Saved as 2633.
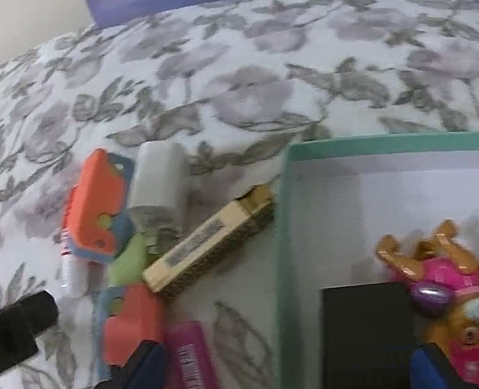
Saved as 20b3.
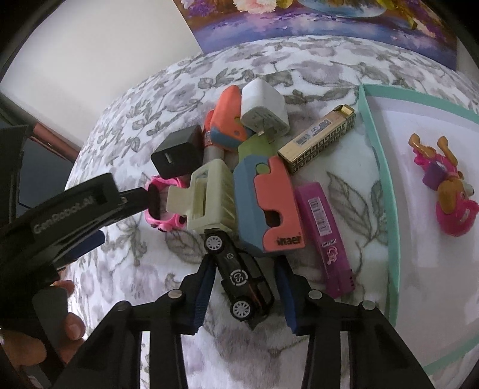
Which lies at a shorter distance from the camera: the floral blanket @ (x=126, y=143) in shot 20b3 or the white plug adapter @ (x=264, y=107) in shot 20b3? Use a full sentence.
Between the floral blanket @ (x=126, y=143) in shot 20b3 and the white plug adapter @ (x=264, y=107) in shot 20b3, the one more in the foreground is the white plug adapter.

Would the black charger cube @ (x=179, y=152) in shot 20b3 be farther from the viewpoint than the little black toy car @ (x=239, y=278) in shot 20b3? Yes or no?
Yes

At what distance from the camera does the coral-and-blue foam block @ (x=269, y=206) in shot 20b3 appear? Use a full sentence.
The depth of the coral-and-blue foam block @ (x=269, y=206) in shot 20b3 is 11.0 centimeters.

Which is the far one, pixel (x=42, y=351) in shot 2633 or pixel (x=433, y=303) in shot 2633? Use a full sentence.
Of pixel (x=42, y=351) in shot 2633 and pixel (x=433, y=303) in shot 2633, the one with the larger depth is pixel (x=42, y=351) in shot 2633.

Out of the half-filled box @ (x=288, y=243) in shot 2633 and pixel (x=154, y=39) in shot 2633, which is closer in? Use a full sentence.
Comparing how far the half-filled box @ (x=288, y=243) in shot 2633 and pixel (x=154, y=39) in shot 2633 are from the camera, the nearer is the half-filled box @ (x=288, y=243) in shot 2633.

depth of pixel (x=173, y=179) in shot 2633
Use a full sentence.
The camera depth at pixel (x=173, y=179) in shot 2633 is 19.7 centimeters.

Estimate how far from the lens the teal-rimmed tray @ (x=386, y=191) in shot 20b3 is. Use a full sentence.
Along the camera's viewing axis, the teal-rimmed tray @ (x=386, y=191) in shot 20b3 is 9.5 centimeters out.

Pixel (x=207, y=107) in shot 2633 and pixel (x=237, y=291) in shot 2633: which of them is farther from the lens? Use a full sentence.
Between pixel (x=207, y=107) in shot 2633 and pixel (x=237, y=291) in shot 2633, the one lying at greater depth is pixel (x=207, y=107) in shot 2633.

